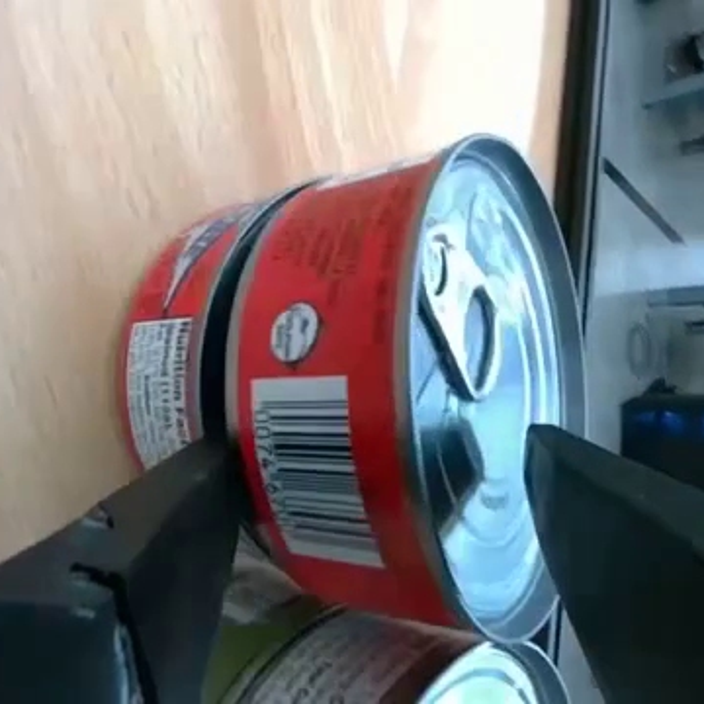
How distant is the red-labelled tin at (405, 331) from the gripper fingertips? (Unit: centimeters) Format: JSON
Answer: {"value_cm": 3.1}
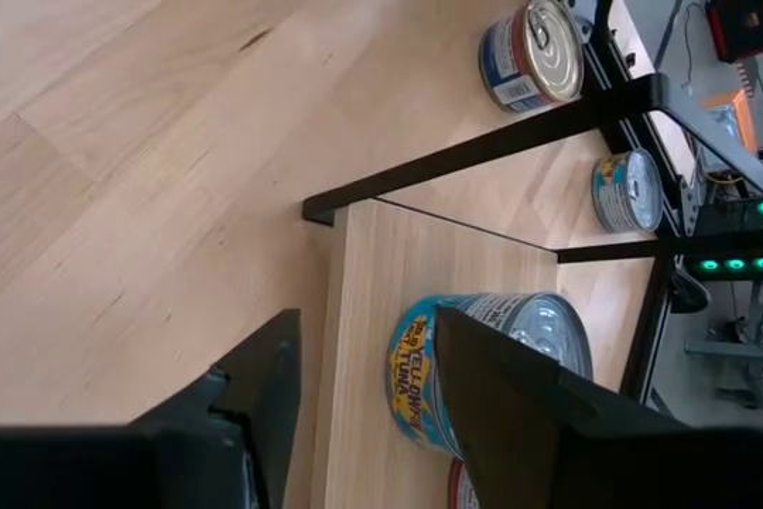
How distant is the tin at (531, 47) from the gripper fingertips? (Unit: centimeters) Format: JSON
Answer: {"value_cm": 33.6}
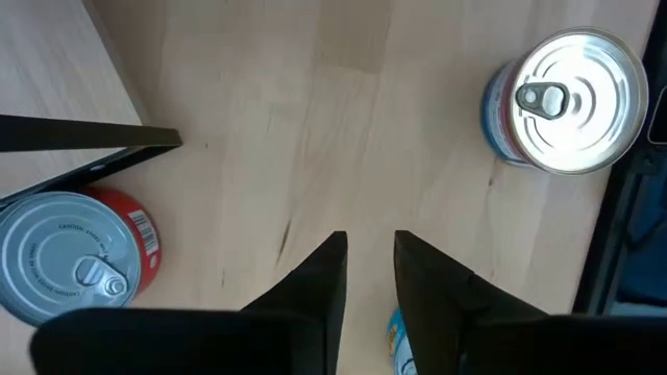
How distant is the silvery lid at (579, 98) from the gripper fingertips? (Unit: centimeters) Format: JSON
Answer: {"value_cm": 17.1}
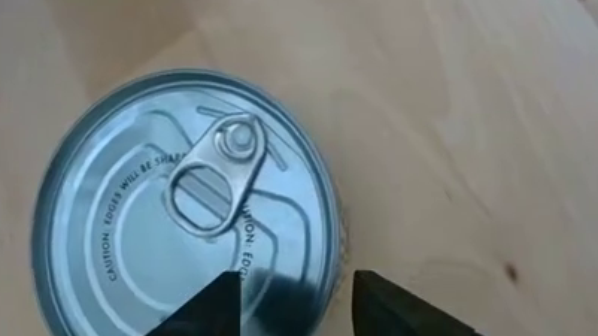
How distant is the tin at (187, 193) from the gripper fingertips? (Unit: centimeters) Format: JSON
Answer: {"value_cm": 3.7}
